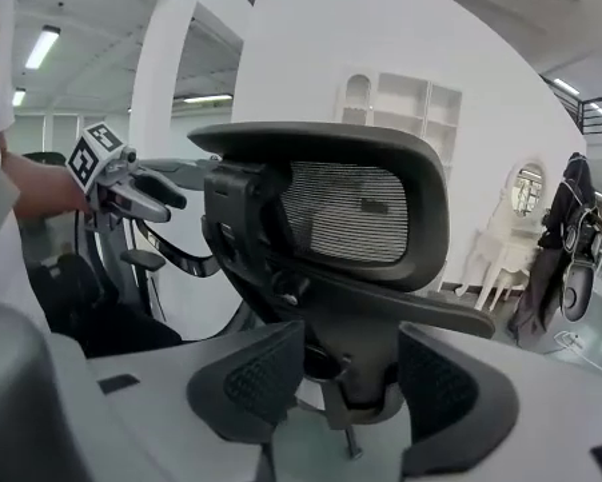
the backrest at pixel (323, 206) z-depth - 17.8 centimetres
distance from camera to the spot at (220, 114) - 374.2 centimetres
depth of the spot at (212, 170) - 16.9 centimetres
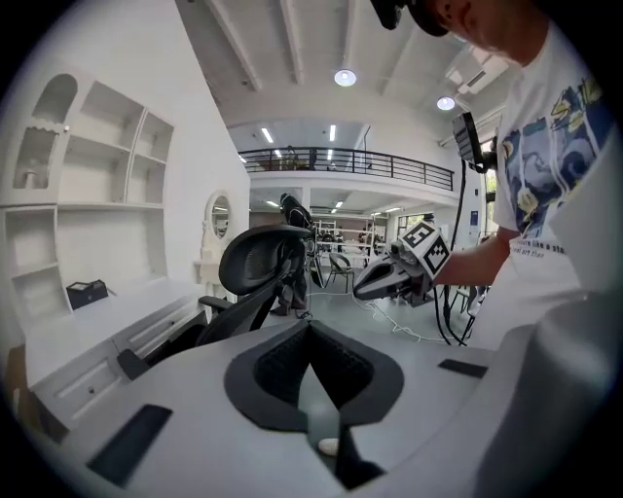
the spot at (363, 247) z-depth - 445.3 centimetres
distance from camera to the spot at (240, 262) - 26.9 centimetres
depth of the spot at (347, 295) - 248.4 centimetres
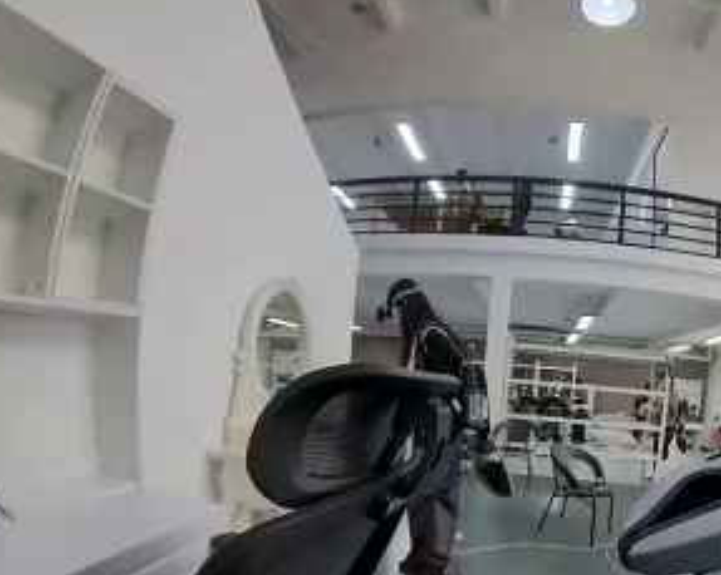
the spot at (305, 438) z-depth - 35.8 centimetres
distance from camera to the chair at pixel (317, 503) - 35.5 centimetres
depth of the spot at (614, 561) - 148.9 centimetres
